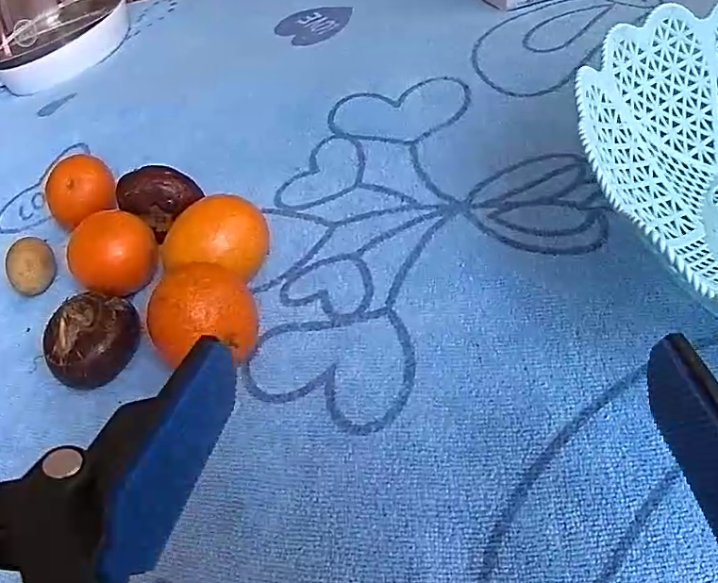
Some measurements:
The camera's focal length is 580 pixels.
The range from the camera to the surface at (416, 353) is 19 cm.
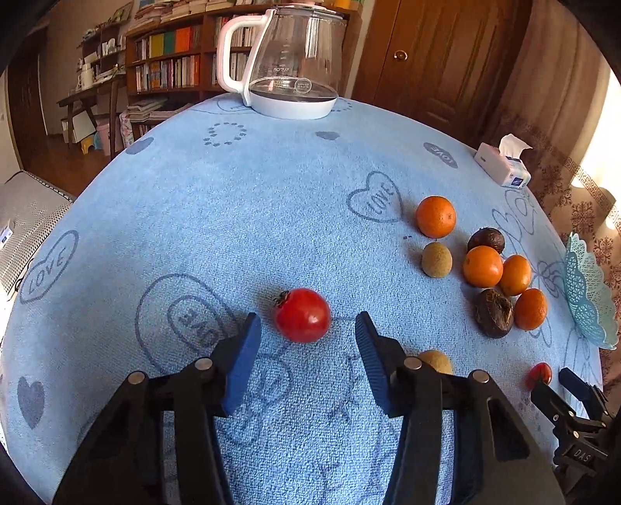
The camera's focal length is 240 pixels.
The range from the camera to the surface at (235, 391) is 7 cm.
